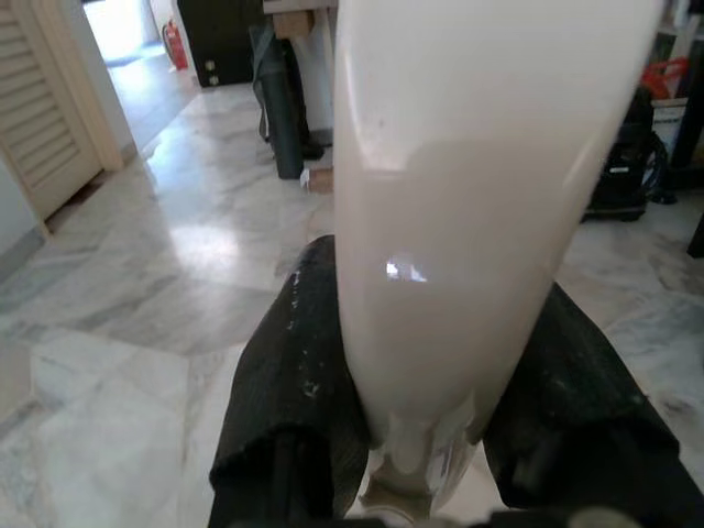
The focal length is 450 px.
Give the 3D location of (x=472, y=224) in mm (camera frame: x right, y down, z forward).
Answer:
(18, -5, 68)

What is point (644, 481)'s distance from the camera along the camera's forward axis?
0.07 m

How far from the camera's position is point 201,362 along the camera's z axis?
110.3 cm

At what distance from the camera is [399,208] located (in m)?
0.07

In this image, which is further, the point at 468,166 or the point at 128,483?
the point at 128,483

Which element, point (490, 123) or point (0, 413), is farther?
point (0, 413)

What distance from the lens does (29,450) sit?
951 millimetres

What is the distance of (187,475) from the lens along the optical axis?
873mm

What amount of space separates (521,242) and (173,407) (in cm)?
108.1

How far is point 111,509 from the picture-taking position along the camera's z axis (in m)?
0.84

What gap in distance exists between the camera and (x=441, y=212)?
0.07 meters

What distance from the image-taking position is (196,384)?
3.443 feet

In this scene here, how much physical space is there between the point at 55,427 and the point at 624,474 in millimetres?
1208

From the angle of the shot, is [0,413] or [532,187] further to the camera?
[0,413]

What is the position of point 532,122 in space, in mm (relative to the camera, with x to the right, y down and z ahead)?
(26, -20, 65)

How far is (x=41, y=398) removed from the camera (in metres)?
1.06

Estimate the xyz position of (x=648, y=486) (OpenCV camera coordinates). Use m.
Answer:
(0.047, 0.036, 0.070)

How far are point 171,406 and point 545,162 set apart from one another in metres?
1.09

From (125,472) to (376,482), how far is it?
3.331 ft

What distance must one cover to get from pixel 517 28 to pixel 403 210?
0.03 m

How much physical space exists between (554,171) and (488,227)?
0.044ft
